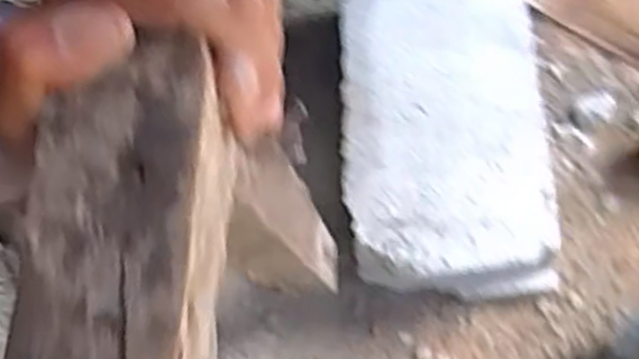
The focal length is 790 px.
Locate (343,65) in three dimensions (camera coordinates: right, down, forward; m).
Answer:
(0.026, -0.116, 0.803)

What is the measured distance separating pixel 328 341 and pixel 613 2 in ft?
1.656

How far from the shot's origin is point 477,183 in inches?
28.95

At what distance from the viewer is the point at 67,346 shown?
0.242 m

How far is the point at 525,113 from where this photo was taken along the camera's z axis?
74.4 cm

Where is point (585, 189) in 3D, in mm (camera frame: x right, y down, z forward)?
(288, 11, 828)

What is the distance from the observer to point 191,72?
25.3cm

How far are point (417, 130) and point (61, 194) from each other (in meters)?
0.546

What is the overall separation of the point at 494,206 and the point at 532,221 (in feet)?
0.125

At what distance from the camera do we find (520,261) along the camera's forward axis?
699 mm

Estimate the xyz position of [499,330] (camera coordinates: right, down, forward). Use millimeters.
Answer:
(184, 153, 800)

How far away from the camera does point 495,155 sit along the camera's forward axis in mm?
738

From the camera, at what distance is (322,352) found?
0.826 metres

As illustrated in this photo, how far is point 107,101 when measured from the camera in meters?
0.251

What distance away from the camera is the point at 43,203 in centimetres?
25.0

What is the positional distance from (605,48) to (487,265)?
1.093 ft
